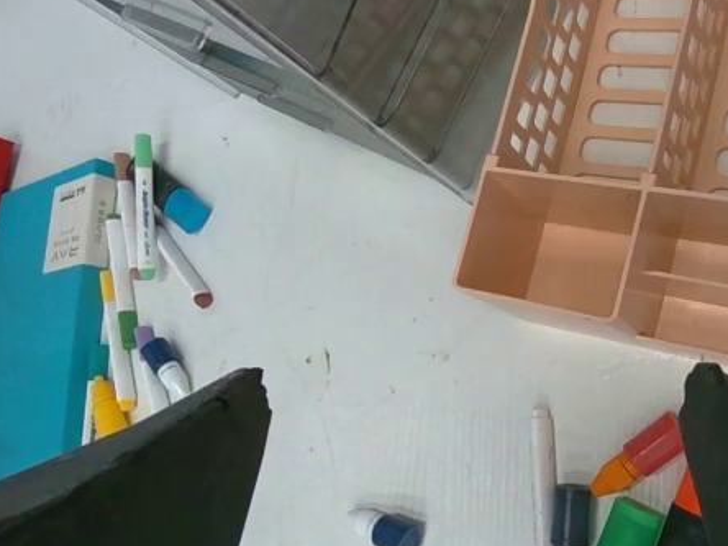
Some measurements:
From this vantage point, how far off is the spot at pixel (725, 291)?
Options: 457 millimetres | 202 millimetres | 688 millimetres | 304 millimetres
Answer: 304 millimetres
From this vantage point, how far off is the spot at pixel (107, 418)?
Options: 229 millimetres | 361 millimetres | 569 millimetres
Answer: 569 millimetres
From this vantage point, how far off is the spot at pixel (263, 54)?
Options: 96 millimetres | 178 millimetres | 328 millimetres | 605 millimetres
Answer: 328 millimetres
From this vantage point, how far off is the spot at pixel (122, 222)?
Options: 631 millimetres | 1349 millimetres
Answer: 631 millimetres
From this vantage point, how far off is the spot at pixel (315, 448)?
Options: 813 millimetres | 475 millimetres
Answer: 475 millimetres
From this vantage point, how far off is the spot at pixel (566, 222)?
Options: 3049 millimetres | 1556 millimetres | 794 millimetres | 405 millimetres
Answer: 405 millimetres
